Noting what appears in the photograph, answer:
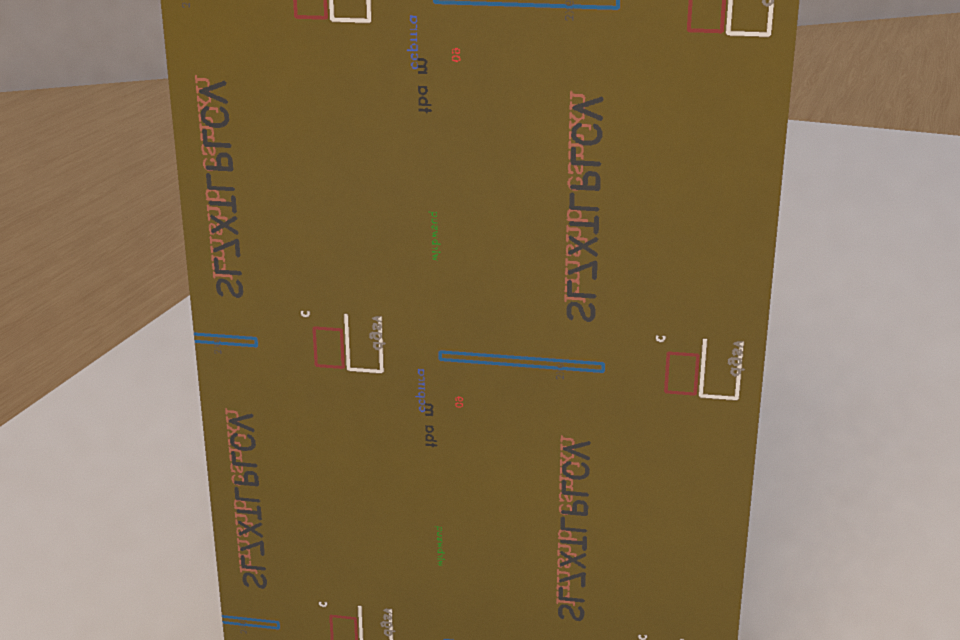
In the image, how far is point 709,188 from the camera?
0.203m

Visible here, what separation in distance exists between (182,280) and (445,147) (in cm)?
190.1

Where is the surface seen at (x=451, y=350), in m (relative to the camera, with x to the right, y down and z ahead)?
(-0.005, 0.005, 0.221)

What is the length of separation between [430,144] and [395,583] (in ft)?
0.274

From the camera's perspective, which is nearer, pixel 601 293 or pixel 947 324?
pixel 601 293

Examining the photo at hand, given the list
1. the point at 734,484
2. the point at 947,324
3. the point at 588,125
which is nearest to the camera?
the point at 588,125

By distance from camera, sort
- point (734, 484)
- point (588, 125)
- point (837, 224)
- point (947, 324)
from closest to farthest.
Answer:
point (588, 125) < point (734, 484) < point (947, 324) < point (837, 224)

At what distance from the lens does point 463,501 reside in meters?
0.233

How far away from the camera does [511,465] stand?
0.750 ft

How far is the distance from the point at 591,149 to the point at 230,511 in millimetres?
96

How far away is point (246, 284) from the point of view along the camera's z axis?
22.3cm

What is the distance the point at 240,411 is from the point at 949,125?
281.9 centimetres

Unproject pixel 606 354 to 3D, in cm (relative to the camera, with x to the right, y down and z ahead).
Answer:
(2.1, 0.6, 21.7)

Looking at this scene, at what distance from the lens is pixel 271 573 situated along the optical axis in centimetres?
24.7

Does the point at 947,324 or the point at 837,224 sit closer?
the point at 947,324

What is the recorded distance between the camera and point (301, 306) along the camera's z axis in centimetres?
22.3

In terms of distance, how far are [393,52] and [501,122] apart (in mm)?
19

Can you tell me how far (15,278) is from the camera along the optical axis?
206.1cm

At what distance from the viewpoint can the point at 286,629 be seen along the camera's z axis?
0.825 ft

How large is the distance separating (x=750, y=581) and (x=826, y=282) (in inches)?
7.77

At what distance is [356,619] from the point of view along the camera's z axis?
24.8 centimetres

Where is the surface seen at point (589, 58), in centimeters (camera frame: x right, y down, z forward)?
(1.6, -3.9, 19.8)
